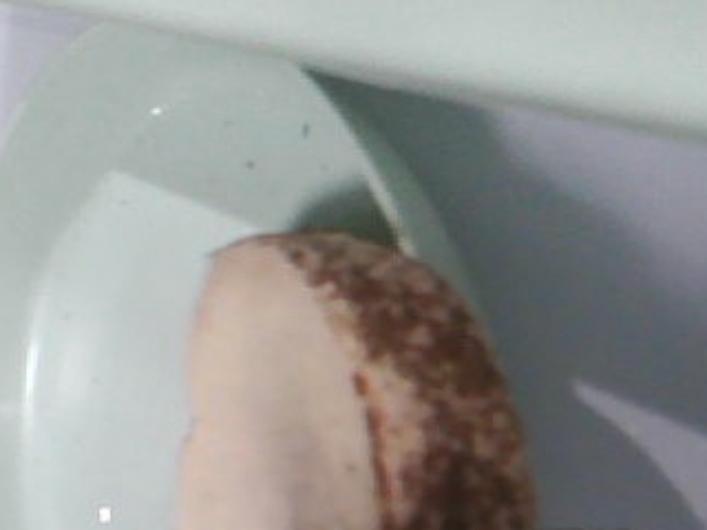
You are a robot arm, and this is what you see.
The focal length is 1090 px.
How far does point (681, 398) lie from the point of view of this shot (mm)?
It's roughly 132 millimetres from the lens.

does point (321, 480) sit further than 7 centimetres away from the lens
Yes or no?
Yes

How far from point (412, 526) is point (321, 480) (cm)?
It comes to 2.5 centimetres.

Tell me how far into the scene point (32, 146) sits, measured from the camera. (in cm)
About 22.8 centimetres from the camera.

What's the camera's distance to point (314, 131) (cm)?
Approximately 17.5 centimetres.

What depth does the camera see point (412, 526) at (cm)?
Approximately 10.0 centimetres.

